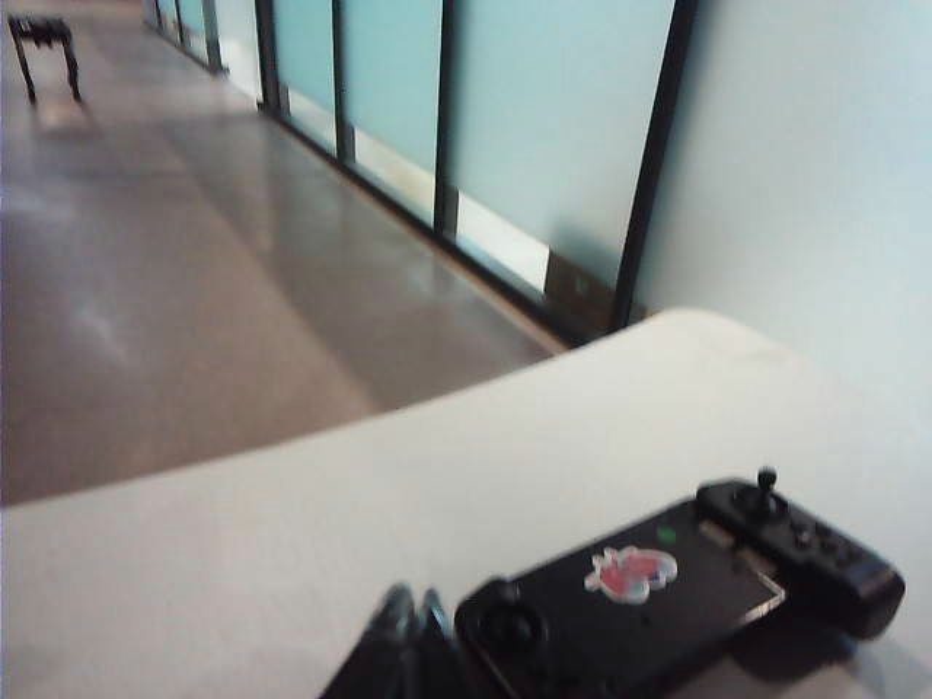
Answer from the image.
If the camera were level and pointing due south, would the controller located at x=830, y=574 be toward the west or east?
west
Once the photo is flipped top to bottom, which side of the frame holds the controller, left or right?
right
